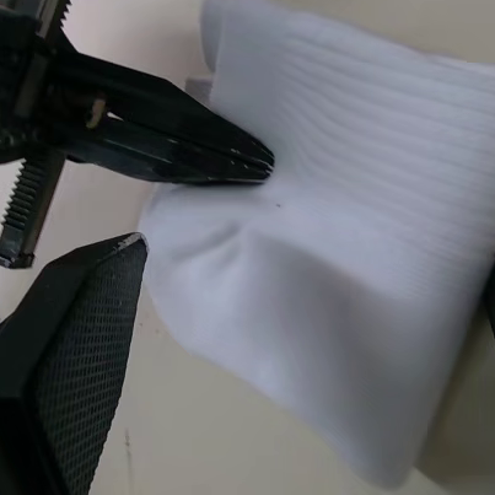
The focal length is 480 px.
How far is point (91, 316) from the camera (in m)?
0.073
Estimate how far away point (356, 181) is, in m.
0.113
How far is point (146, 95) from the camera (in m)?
0.147
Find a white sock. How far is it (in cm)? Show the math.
Location: (370, 261)
Edge pixels: (282, 405), (387, 42)
Size in pixels = sqrt((387 - 282)**2 + (405 - 42)**2) = 378 px
Physical size ~ 8.3 cm
Depth = focal length * physical size / size in pixels = 480 * 8.3 / 378 = 10.5 cm
